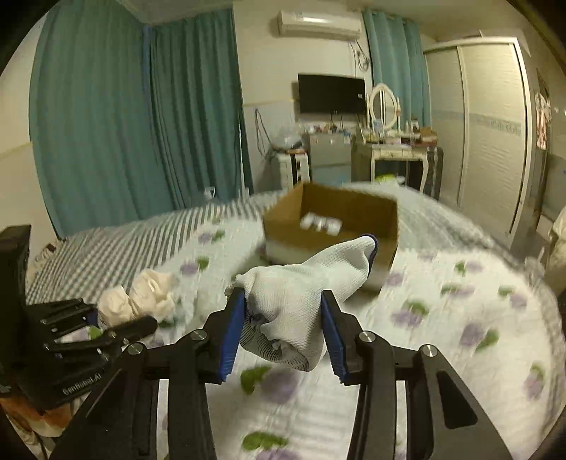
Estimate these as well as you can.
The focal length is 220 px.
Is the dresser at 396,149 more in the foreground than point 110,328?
No
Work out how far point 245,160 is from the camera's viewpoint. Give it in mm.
Roughly 2080 mm.
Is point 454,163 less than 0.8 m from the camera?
No
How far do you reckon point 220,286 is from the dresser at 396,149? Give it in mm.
Close to 2078 mm.
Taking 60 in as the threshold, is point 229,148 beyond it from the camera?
Yes
